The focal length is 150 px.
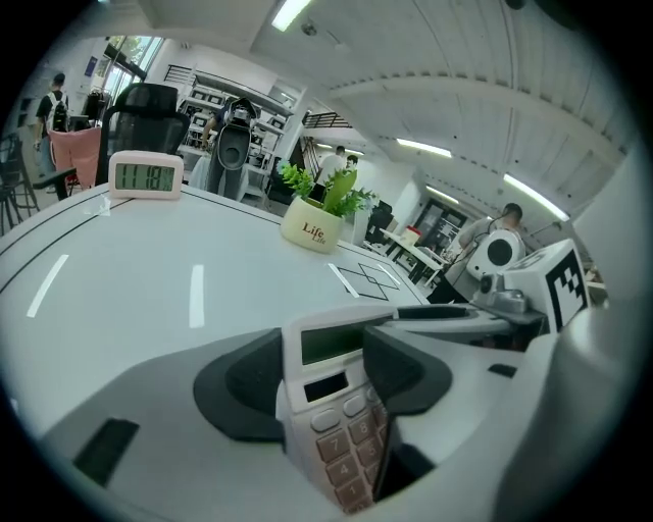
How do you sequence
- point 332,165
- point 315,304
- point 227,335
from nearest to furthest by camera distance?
point 227,335
point 315,304
point 332,165

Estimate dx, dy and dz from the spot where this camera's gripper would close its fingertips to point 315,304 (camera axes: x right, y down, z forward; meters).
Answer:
(-0.019, 0.004, 0.074)

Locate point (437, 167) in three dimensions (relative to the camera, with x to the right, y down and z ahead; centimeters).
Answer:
(313.3, -251.9, 336.6)

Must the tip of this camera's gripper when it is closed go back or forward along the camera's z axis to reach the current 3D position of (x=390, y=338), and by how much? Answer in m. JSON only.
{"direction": "back", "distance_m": 0.043}

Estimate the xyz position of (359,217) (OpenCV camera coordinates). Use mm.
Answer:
(250, -289, 1071)

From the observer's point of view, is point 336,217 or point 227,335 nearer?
point 227,335

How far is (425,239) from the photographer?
4.748m

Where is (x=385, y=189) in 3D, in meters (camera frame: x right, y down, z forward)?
(1.918, -2.189, 4.475)

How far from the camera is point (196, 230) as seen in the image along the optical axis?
18.2cm

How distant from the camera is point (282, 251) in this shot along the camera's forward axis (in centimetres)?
24.9

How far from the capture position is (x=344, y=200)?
0.268 meters

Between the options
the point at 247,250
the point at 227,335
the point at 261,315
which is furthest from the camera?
the point at 247,250

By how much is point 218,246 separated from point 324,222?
0.178 metres

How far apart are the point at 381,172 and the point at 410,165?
0.955 meters

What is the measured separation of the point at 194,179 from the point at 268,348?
226.9cm

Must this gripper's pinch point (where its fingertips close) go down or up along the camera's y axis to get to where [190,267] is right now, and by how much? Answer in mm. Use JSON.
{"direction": "up", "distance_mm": 43}

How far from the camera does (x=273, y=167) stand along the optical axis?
2.048 meters

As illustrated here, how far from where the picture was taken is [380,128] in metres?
3.120

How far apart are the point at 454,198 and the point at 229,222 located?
605.0 cm

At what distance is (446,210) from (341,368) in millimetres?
6239

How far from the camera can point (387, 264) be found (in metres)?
0.447

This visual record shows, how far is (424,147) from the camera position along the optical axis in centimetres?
229.2

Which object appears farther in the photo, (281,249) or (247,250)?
(281,249)

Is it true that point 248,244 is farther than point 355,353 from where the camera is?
Yes

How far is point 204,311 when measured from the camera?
110mm

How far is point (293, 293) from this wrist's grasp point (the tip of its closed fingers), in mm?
87

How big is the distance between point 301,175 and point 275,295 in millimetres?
251
